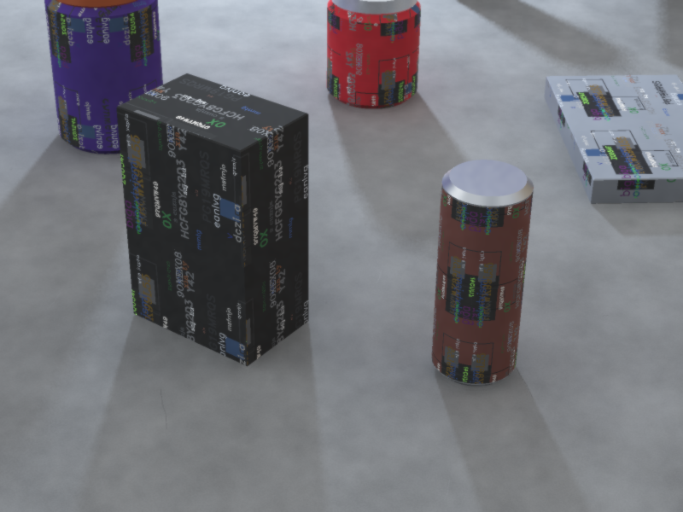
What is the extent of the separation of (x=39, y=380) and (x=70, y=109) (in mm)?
311

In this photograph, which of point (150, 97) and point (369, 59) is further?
point (369, 59)

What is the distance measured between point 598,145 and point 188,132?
40.7 centimetres

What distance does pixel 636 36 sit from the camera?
4.287 feet

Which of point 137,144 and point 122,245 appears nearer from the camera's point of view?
point 137,144

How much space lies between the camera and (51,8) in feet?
3.356

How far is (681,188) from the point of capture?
1.013 m

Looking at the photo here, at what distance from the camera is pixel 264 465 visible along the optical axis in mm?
753

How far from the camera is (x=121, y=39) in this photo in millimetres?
1024

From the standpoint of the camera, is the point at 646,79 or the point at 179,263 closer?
the point at 179,263

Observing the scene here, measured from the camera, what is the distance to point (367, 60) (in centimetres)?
112.7

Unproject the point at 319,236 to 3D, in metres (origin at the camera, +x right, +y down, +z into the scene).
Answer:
(-0.016, -0.014, 0.970)

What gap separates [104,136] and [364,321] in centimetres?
31.0

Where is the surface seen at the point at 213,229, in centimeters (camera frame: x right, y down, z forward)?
(-7.7, -1.6, 79.6)

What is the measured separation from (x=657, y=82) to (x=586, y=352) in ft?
1.296

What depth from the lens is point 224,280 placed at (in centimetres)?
81.0

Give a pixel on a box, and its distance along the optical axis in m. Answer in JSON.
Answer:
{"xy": [621, 135], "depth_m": 1.070}

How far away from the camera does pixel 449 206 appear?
0.762 m
